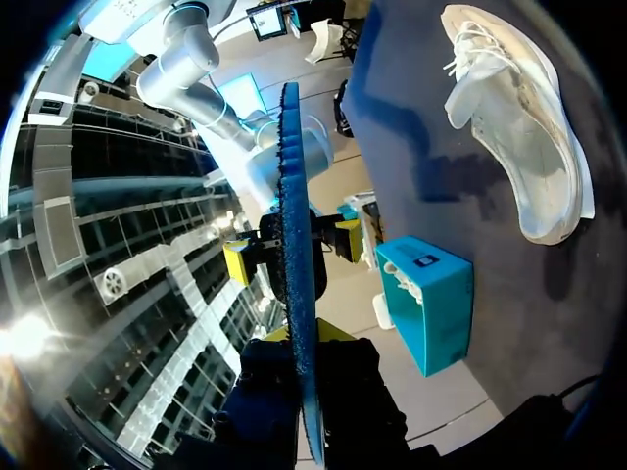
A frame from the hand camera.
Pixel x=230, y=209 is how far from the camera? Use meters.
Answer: 7.127
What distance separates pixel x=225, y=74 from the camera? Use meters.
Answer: 1.575
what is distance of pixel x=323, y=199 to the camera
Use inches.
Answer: 93.8
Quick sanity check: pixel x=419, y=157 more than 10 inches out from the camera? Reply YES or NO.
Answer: YES
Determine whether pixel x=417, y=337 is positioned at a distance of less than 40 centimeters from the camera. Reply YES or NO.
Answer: NO
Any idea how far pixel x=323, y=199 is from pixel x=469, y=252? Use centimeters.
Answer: 210.6
